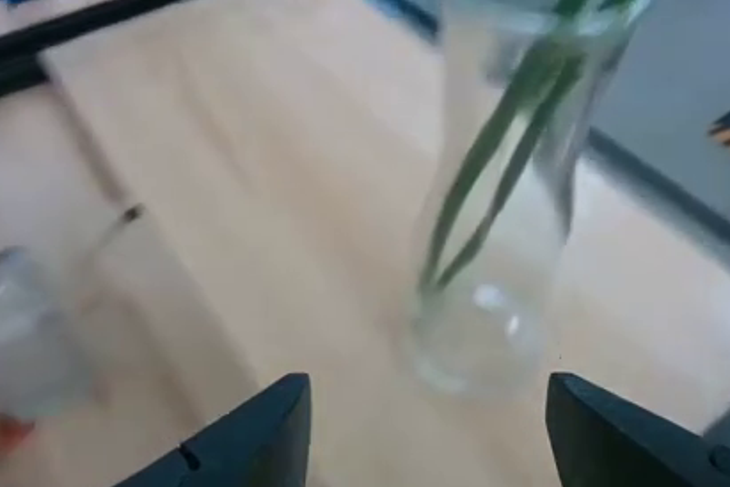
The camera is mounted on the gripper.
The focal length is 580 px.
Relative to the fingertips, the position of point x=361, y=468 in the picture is lower.
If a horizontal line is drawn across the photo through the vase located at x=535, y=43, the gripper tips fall below it.
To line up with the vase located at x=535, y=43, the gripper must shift right.
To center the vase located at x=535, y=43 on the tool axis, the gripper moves 2.0 centimeters to the right and 6.4 centimeters up.
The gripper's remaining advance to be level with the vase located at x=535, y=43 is 3.3 centimeters.
